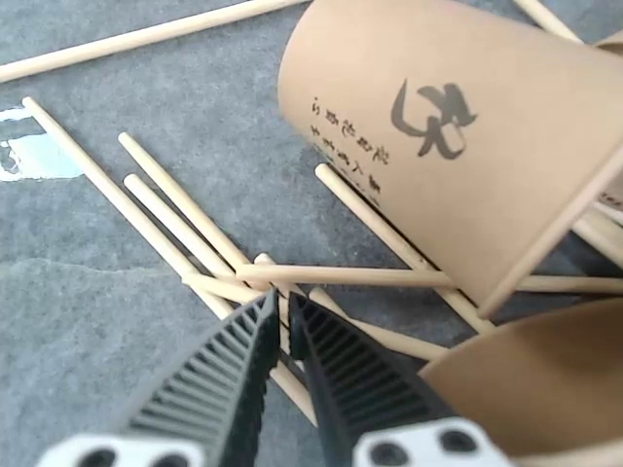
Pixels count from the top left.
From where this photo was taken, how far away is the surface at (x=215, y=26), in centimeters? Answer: The camera is 17.6 centimeters from the surface at (x=215, y=26).
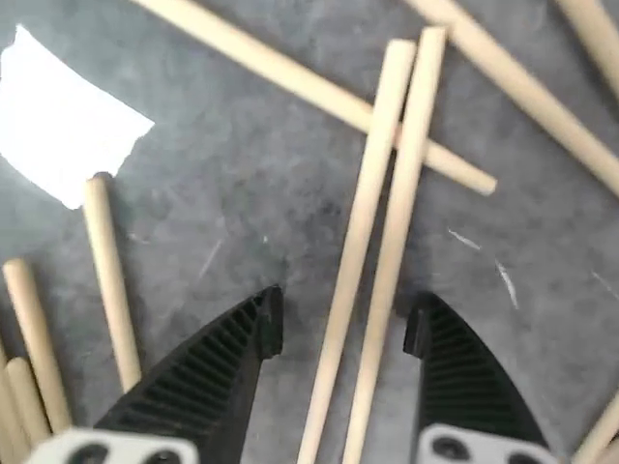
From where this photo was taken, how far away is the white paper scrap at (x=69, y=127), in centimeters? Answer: The camera is 10.9 centimeters from the white paper scrap at (x=69, y=127).
